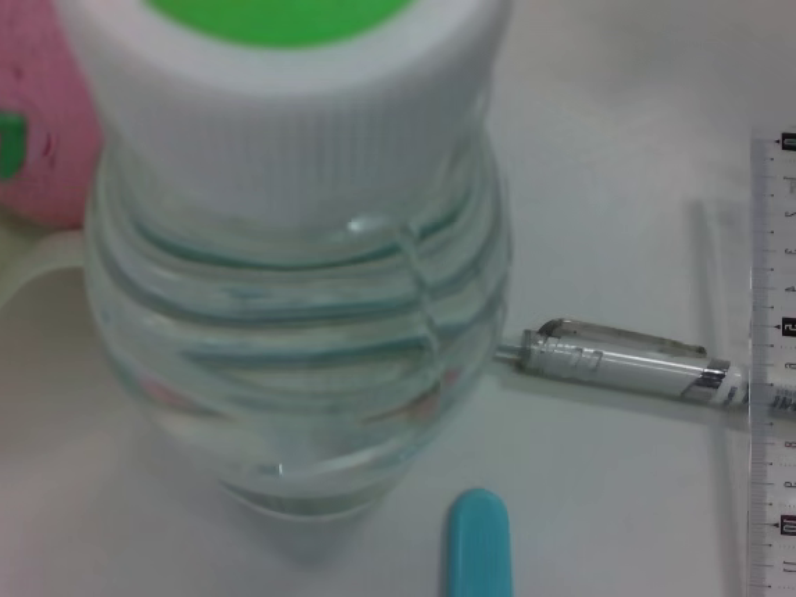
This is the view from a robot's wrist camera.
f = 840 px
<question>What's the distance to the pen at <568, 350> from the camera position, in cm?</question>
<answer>22.6 cm, roughly.</answer>
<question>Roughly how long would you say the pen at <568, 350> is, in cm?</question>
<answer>6.0 cm, roughly.</answer>
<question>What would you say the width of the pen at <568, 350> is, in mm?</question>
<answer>Probably around 16 mm.</answer>
